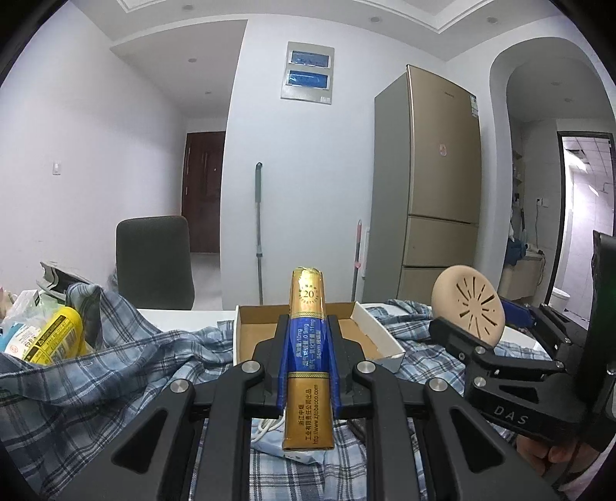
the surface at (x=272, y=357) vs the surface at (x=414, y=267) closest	surface at (x=272, y=357)
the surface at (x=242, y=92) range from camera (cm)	117.9
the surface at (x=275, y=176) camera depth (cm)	135.8
